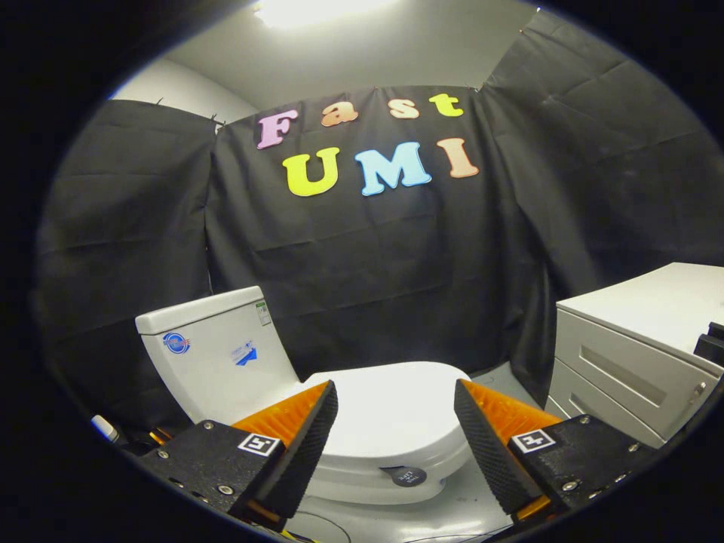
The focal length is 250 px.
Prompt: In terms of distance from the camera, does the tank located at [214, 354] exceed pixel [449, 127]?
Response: Nope.

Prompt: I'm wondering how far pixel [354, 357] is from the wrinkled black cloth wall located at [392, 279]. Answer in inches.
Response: Around 17.5 in.

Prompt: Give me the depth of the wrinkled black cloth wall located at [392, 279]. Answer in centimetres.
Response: Approximately 108.3 cm.

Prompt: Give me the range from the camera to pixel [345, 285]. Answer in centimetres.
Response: The camera is 111.0 cm from pixel [345, 285].

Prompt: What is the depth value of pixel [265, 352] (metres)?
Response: Estimated at 0.530 m.

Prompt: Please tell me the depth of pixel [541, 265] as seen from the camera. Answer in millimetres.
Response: It's about 849 mm away.

